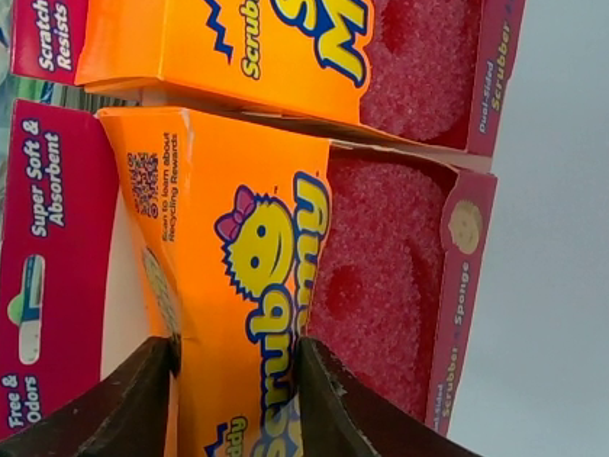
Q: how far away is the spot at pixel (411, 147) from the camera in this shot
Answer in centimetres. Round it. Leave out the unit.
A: 18
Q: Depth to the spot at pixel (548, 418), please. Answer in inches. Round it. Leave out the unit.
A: 18
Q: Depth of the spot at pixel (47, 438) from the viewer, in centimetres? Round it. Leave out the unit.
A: 8
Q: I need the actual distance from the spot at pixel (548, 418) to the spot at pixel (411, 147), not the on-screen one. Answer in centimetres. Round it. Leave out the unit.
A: 36
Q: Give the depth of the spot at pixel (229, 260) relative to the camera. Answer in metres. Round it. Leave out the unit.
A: 0.12
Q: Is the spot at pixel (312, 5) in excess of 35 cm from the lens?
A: Nope.
